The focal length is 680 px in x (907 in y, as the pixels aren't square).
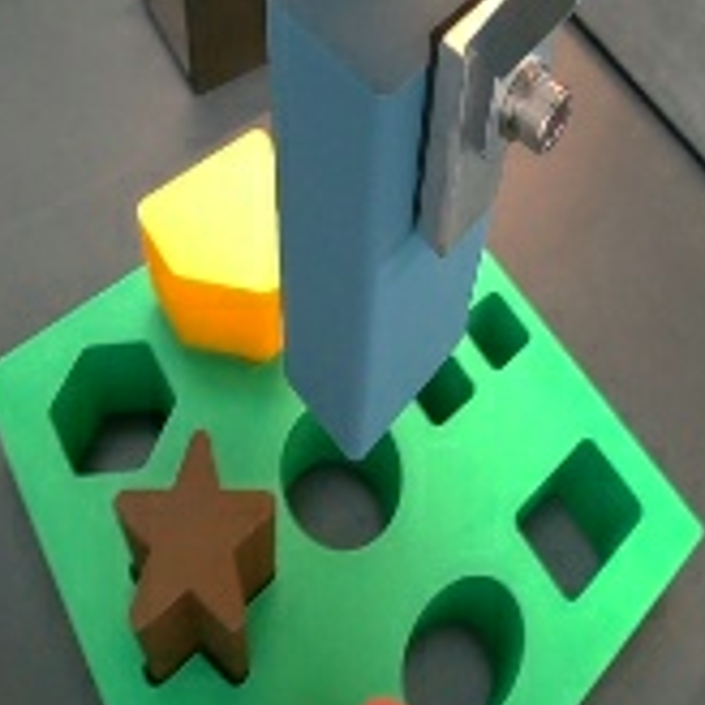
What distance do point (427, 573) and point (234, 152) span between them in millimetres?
157

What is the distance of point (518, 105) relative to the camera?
0.11 m

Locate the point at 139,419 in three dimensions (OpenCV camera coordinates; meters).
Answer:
(-0.108, 0.025, 0.344)

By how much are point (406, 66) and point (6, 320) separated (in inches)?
12.45

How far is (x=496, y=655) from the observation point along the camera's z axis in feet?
1.02

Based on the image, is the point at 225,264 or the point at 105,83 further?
the point at 105,83

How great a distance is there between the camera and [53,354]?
11.83 inches

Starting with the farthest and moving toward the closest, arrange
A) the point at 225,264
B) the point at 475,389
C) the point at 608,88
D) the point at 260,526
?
the point at 608,88
the point at 475,389
the point at 225,264
the point at 260,526

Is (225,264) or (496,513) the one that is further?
(496,513)

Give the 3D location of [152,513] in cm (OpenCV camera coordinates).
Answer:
(-6.6, 4.0, 22.6)

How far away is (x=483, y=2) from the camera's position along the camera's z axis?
0.378ft

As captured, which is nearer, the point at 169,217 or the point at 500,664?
the point at 169,217

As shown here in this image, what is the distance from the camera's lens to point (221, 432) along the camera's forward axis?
29.4 cm

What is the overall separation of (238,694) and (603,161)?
1.158 feet

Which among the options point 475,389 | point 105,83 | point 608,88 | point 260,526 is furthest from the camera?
point 608,88

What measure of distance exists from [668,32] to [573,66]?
0.220ft

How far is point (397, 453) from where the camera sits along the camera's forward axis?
30.2 cm

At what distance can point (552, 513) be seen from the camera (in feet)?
1.14

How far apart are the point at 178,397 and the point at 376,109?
20.7 cm

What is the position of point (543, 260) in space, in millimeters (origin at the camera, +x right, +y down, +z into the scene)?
(119, -43, 417)

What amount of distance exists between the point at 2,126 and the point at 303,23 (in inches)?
14.58

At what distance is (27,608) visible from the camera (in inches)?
12.04

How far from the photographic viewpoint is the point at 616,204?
443 mm
